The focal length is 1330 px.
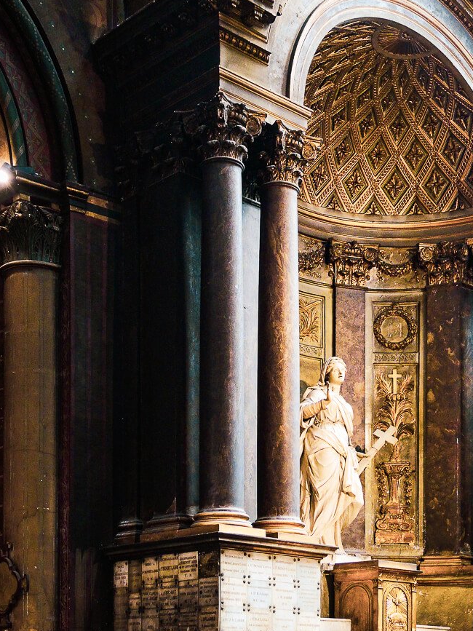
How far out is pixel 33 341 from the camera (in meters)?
12.8

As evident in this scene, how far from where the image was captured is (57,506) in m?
12.6

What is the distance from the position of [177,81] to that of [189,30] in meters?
0.52

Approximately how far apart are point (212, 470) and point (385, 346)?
565cm

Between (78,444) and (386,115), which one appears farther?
(386,115)

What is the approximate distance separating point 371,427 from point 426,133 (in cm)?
379

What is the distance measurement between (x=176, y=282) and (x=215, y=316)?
0.74m

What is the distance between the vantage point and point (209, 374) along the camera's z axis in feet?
39.6

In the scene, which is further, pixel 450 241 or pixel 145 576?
pixel 450 241

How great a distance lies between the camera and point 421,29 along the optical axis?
15.2 m

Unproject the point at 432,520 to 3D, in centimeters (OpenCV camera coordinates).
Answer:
(240, 250, 1631)

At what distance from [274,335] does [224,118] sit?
6.90ft

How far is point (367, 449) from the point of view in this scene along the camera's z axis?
16597 mm

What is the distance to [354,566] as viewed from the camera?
14.0m

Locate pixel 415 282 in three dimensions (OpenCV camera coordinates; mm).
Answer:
(2299, -421, 17092)

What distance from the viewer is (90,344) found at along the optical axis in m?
13.0

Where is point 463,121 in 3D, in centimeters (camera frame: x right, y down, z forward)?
(281, -240, 1639)

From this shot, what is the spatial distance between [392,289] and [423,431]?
6.15 feet

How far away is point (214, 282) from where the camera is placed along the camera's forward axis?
1223 centimetres

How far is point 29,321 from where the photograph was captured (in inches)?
504

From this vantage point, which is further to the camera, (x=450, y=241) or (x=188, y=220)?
(x=450, y=241)
